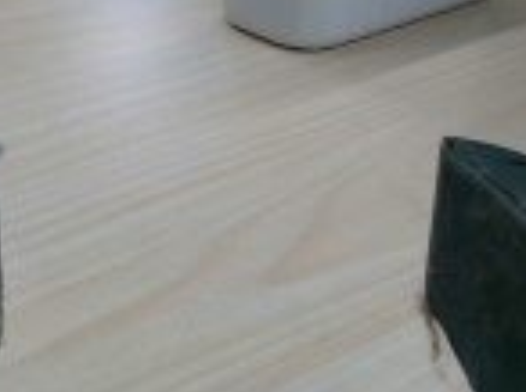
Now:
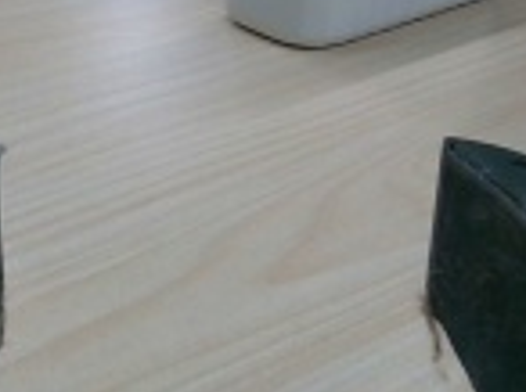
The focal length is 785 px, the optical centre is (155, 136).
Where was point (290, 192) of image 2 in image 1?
[288, 193]
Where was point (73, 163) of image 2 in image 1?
[72, 165]
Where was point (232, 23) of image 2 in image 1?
[230, 25]
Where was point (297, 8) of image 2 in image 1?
[294, 10]
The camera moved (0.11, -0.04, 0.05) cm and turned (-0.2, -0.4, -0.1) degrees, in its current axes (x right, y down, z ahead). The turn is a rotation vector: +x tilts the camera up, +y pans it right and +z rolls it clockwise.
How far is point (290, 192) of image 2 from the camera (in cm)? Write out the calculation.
Match in image 1: (288, 193)
Lens distortion: small
With the camera's turn undone = (288, 193) rotated by (0.2, 0.4, 0.1) degrees = (294, 191)
Parallax in x = 294 - 290 = 4 px, too small to triangulate
Depth by eye ≈ 24.4 cm
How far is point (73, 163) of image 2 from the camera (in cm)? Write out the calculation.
Match in image 1: (72, 165)
Lens distortion: small
With the camera's turn undone = (72, 165) rotated by (0.2, 0.4, 0.1) degrees = (77, 162)
Parallax in x = 77 - 73 = 4 px, too small to triangulate
Depth by eye ≈ 26.4 cm
